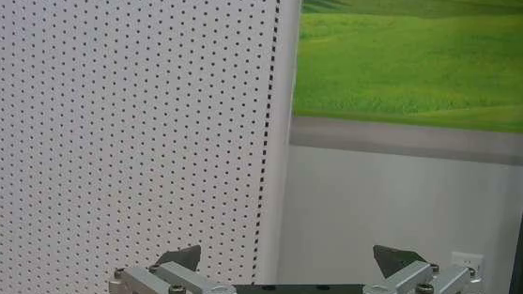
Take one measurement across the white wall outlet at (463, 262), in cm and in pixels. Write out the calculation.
True size ≈ 8.2 cm
Edge pixels: (452, 261), (482, 265)
Size in pixels = √((482 - 452)² + (265 - 261)²) = 30 px
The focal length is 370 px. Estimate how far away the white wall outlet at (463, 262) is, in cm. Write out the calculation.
Distance from the camera = focal length × true size / size in pixels = 370 × 8.2 / 30 = 101.1 cm
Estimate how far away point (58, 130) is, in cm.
57.8
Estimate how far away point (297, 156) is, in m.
1.057
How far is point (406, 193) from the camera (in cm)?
102.8
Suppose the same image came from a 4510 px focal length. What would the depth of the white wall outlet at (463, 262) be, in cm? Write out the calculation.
Distance from the camera = focal length × true size / size in pixels = 4510 × 8.2 / 30 = 1232.7 cm
